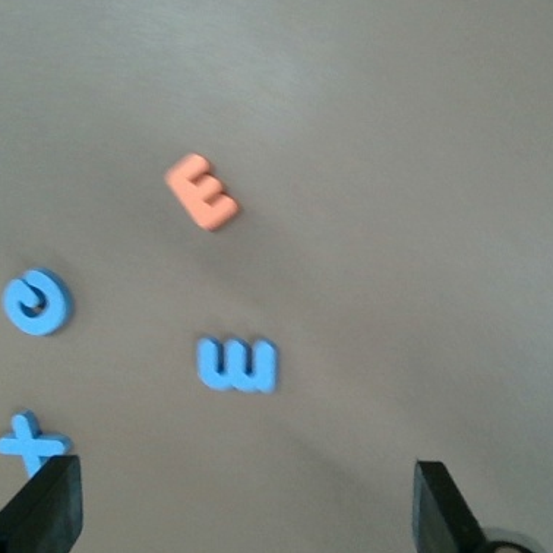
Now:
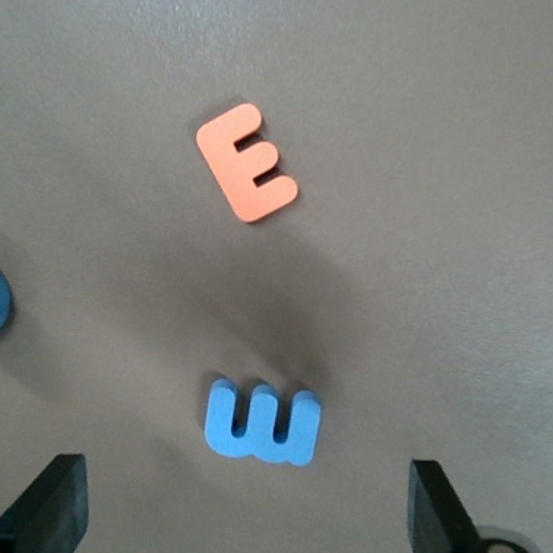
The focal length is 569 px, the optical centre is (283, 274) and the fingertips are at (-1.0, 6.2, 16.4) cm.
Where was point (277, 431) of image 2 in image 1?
[248, 369]
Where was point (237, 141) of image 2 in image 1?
[192, 178]
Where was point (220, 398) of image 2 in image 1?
[206, 350]
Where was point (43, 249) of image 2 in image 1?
[87, 265]
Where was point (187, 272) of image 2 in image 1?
[176, 268]
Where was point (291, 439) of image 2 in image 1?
[259, 374]
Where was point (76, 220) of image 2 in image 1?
[105, 243]
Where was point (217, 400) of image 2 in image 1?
[204, 351]
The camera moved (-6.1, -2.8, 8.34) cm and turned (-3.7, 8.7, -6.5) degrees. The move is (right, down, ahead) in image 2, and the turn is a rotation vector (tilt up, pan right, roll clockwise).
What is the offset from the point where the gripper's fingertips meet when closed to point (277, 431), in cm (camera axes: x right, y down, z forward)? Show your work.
Same point in image 1: (248, 369)
Lens distortion: small
Corrected for the turn = (248, 369) rotated by (3.7, -8.7, 6.5) degrees = (152, 324)
Parallax in x = 152 - 277 = -125 px
Pixels from centre = 152 - 283 = -131 px
Depth = (focal length * move right - pixels from centre * move ahead) / parallax = (569 * (-6.1) - (-131) * 8.34) / (-125) = (-3470.9 - (-1092.54)) / (-125) = -2378.36 / (-125) = 19.0 cm
Right of the camera = (x - centre x) * depth / focal length = (277 - 283) * 19.0 / 569 = -0.2 cm
Down from the camera = (y - centre y) * depth / focal length = (431 - 274) * 19.0 / 569 = 5.2 cm
From the fingertips = (right, down, depth) - fingertips = (-0.2, 5.2, 19.0) - (-1.0, 6.2, 16.4) = (0.8, -1.0, 2.6) cm
Between the fingers? no
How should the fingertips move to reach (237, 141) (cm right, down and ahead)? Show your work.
Same point in image 1: (192, 178)
Lens distortion: small
Corrected for the turn = (192, 178) rotated by (3.7, -8.7, 6.5) degrees = (113, 120)
Parallax in x = 113 - 237 = -124 px
Pixels from centre = 113 - 283 = -170 px
Depth = (focal length * move right - pixels from centre * move ahead) / parallax = (569 * (-6.1) - (-170) * 8.34) / (-124) = (-3470.9 - (-1417.8)) / (-124) = -2053.1 / (-124) = 16.6 cm
Right of the camera = (x - centre x) * depth / focal length = (237 - 283) * 16.6 / 569 = -1.3 cm
Down from the camera = (y - centre y) * depth / focal length = (141 - 274) * 16.6 / 569 = -3.9 cm
From the fingertips = (right, down, depth) - fingertips = (-1.3, -3.9, 16.6) - (-1.0, 6.2, 16.4) = (-0.3, -10.1, 0.2) cm
Between the fingers? no
